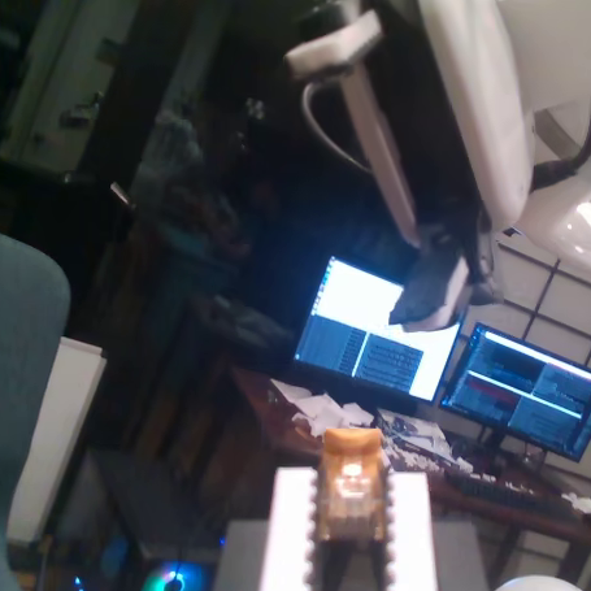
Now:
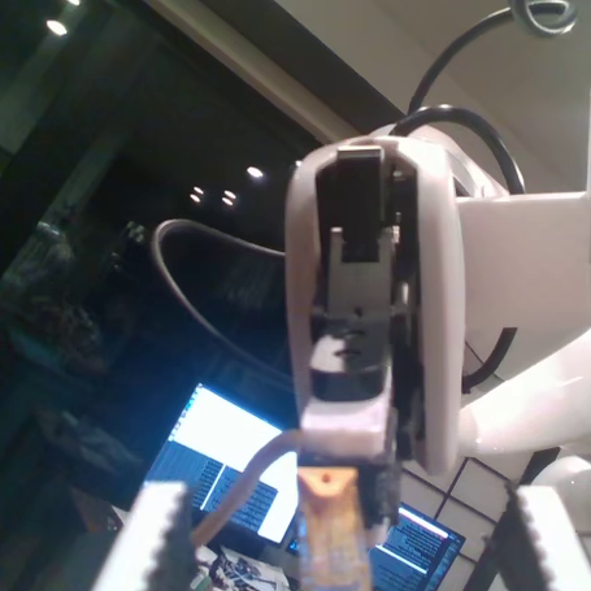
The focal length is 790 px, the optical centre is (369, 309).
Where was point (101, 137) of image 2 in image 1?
[204, 17]
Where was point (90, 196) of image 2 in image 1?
[203, 81]
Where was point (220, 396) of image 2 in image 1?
[353, 267]
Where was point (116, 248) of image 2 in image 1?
[240, 128]
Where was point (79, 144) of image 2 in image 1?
[184, 29]
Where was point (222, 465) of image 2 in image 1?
[366, 333]
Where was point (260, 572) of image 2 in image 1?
[416, 428]
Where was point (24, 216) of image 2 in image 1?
[142, 109]
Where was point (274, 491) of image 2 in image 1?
[420, 353]
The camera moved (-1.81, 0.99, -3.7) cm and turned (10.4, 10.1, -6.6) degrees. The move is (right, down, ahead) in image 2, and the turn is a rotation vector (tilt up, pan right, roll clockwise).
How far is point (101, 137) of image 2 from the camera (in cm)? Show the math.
In image 1: (204, 17)
Lens distortion: small
Corrected for the turn = (204, 17) rotated by (-10.4, -10.1, 6.6) degrees = (92, 137)
Parallax in x = 92 - 101 = -9 px, too small to triangulate
Depth by eye ≈ 227.0 cm
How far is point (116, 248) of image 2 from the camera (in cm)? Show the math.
In image 1: (240, 128)
Lens distortion: small
Corrected for the turn = (240, 128) rotated by (-10.4, -10.1, 6.6) degrees = (111, 248)
Parallax in x = 111 - 116 = -5 px, too small to triangulate
Depth by eye ≈ 232.1 cm
